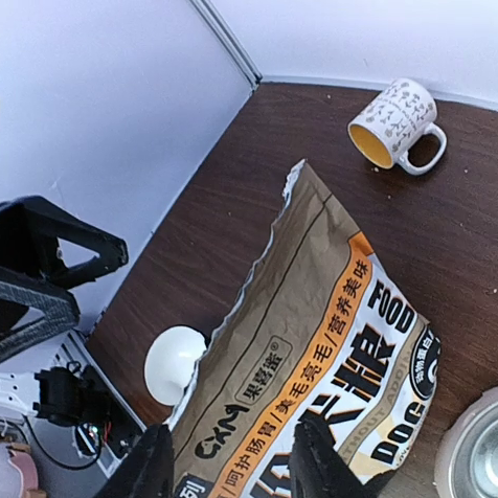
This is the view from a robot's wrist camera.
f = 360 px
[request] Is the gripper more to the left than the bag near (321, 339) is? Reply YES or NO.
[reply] YES
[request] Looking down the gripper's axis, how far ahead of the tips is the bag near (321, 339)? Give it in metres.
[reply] That'd be 0.089 metres.
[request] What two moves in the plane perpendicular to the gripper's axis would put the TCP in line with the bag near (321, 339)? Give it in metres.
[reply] Go 0.051 metres to the right and 0.034 metres down.
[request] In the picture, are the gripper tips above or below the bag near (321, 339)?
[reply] The gripper tips appear below the bag near (321, 339) in the picture.
